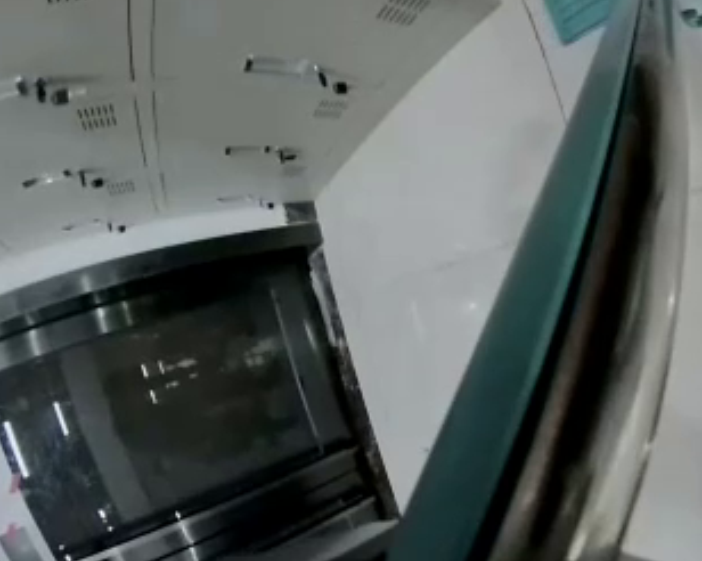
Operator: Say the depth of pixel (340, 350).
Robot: 1215 mm
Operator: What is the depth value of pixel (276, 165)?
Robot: 872 mm
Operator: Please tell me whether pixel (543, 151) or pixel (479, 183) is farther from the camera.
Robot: pixel (479, 183)
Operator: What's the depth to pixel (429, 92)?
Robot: 609 mm
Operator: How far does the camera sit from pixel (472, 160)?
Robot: 537 mm
